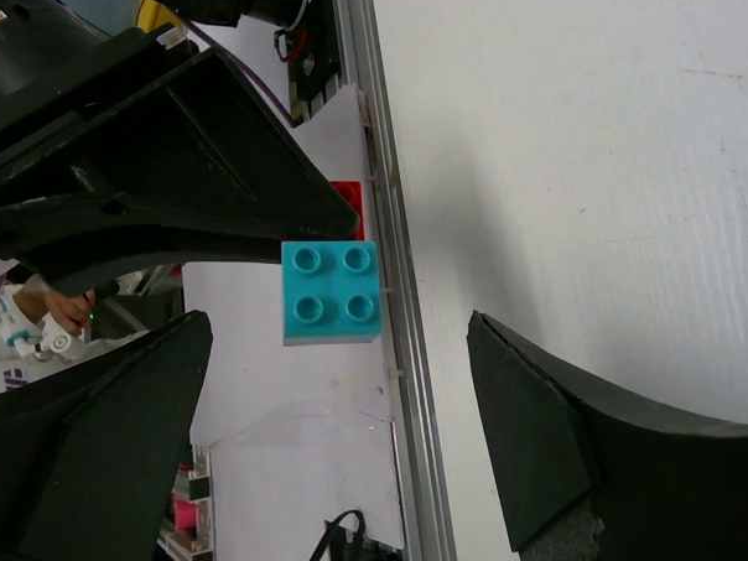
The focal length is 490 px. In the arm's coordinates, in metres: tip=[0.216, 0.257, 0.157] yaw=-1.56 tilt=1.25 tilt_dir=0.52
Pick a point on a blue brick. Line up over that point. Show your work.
Blue brick: pixel (330, 276)
Going straight down, the gripper lands at: (339, 325)
Gap right in the picture ≈ -0.006 m
Gap up in the picture ≈ 0.015 m
Picture right, in the arm's axes = (cos(yaw), sin(yaw)) = (cos(-1.56), sin(-1.56)) = (0.011, -1.000)
Picture up, in the arm's axes = (-sin(yaw), cos(yaw)) = (1.000, 0.011)
Move = gap right · picture right + gap up · picture up = -0.006 · (0.011, -1.000) + 0.015 · (1.000, 0.011) = (0.015, 0.006) m
Target = tip + move = (0.216, 0.257) + (0.015, 0.006) = (0.231, 0.263) m
Distance to move = √(0.015² + 0.006²) = 0.016 m
Already lined up (within 0.02 m)? 0.016 < 0.02, so yes
